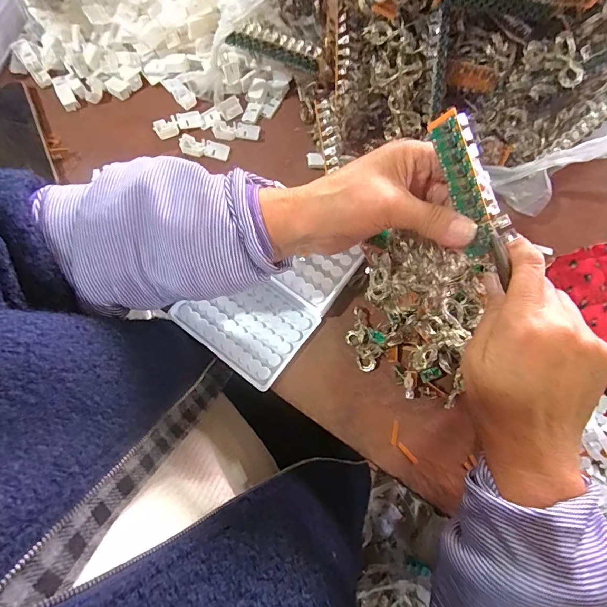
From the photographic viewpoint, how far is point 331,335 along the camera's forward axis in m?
0.390

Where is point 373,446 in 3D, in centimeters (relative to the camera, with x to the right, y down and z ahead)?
(6.6, 13.6, 35.4)

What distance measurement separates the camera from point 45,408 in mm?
217

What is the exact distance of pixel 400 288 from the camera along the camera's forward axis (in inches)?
14.17

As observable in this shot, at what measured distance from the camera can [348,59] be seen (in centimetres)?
41.4

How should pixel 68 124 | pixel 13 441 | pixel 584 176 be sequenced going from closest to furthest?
pixel 13 441
pixel 584 176
pixel 68 124

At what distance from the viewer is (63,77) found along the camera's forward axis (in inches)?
19.39

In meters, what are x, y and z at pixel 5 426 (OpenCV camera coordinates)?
(-0.155, 0.065, 0.201)

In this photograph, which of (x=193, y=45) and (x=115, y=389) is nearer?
(x=115, y=389)

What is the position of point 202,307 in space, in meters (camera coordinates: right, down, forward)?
(-0.105, 0.005, 0.398)

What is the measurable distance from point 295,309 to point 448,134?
215 millimetres

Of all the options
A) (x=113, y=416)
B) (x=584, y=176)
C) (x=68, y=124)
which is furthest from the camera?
(x=68, y=124)

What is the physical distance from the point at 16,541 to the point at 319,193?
9.95 inches

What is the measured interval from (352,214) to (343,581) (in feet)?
0.872

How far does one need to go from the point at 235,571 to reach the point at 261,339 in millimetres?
200

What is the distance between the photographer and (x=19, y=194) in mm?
272

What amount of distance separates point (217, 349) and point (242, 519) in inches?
6.31

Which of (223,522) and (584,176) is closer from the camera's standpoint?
(223,522)

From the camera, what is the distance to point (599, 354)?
23.0cm

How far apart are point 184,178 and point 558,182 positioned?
413 mm

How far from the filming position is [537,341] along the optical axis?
0.741 ft

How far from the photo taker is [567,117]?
0.412m

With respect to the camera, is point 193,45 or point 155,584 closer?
point 155,584
